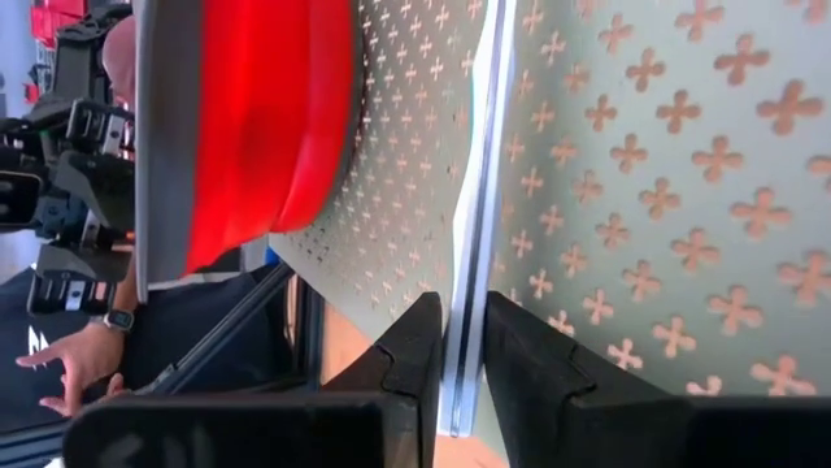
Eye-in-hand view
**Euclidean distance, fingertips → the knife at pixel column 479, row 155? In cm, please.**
3.9 centimeters.

